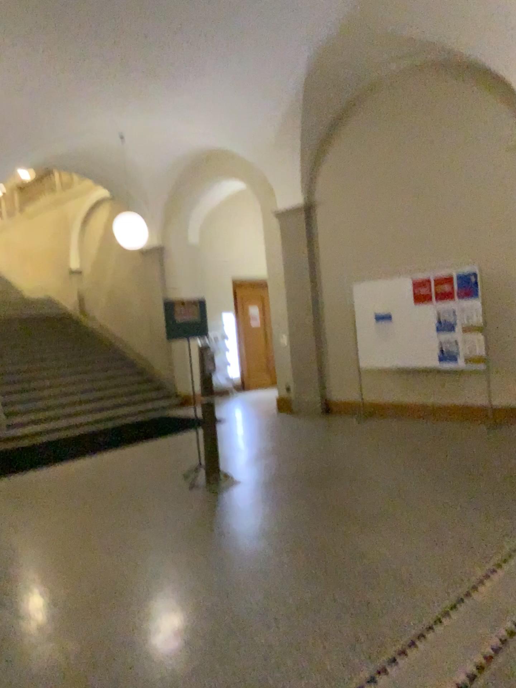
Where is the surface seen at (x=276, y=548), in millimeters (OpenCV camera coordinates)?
(128, 1361, 3689)

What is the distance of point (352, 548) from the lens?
3596 mm

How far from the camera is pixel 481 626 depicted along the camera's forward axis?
8.68ft

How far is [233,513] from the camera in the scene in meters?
4.43

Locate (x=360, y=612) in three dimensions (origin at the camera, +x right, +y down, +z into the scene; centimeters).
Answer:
(51, 136, 282)

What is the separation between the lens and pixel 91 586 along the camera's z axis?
3352 millimetres

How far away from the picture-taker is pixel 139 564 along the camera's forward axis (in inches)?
142

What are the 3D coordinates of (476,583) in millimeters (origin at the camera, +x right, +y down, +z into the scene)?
(1160, 1308, 3043)

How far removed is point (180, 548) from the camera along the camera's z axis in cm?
382

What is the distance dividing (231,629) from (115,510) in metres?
2.22

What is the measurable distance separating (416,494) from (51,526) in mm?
2844

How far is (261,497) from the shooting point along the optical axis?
4.77 metres

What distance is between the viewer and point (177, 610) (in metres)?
2.99

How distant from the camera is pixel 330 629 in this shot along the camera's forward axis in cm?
269
